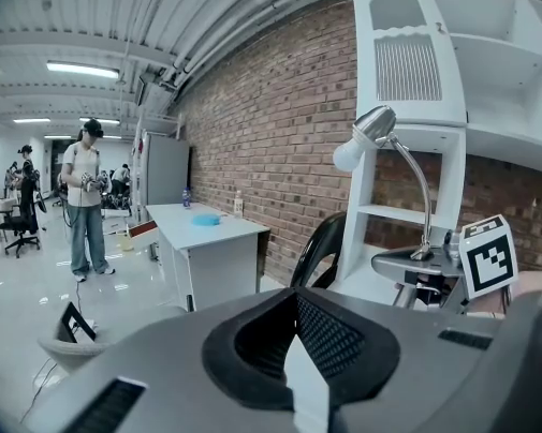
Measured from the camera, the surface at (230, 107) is 1.29 m away.
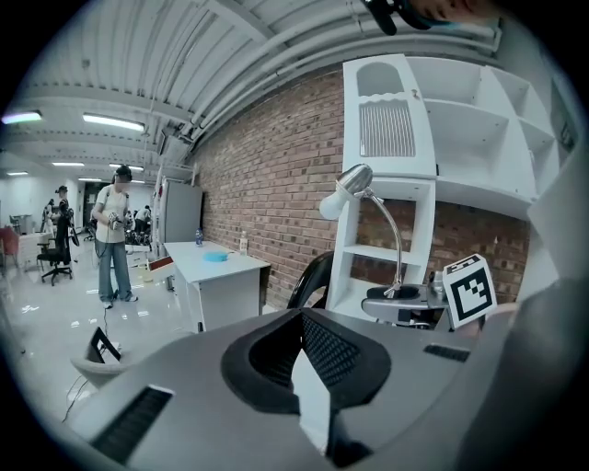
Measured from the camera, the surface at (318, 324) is 0.08 m away.
